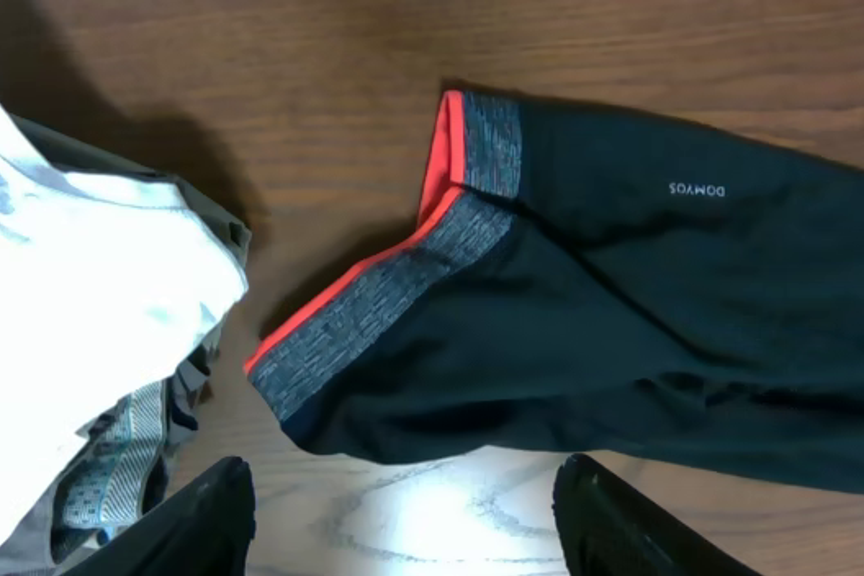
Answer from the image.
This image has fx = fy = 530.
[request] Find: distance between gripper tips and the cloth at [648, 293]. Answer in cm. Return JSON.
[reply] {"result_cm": 29.7}
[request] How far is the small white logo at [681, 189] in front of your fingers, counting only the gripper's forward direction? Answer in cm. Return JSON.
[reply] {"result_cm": 28.9}
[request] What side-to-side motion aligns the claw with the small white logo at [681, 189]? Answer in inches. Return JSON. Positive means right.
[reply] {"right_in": 7.5}
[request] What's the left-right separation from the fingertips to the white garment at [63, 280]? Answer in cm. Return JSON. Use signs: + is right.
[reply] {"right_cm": -16.1}
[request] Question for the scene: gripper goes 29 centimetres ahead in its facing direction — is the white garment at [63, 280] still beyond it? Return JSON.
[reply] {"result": false}
